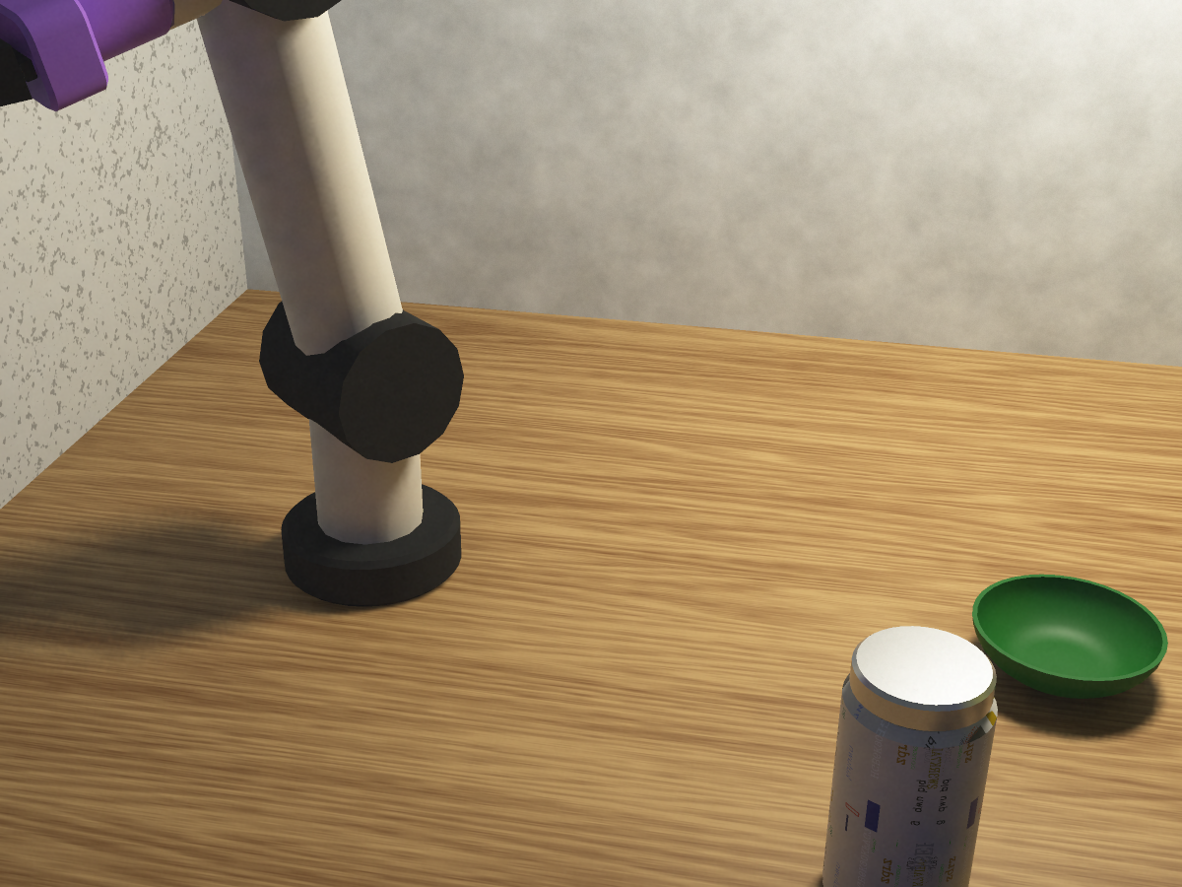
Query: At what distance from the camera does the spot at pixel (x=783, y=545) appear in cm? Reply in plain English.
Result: Estimated at 104.0 cm.
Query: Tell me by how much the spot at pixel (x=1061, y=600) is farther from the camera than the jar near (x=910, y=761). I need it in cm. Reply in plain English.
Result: 28.8 cm behind.
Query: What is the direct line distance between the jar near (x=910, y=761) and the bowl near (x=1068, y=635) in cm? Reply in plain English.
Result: ~32.2 cm
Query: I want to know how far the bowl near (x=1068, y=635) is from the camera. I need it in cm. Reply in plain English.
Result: Somewhere near 93.5 cm.
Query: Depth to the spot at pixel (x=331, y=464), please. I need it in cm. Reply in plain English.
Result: Close to 94.8 cm.
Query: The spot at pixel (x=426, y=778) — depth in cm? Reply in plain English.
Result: 81.4 cm, roughly.
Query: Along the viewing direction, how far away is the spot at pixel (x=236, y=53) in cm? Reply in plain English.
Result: I'd estimate 79.6 cm.
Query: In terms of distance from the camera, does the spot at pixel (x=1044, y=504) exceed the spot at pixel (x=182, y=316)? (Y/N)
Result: N.
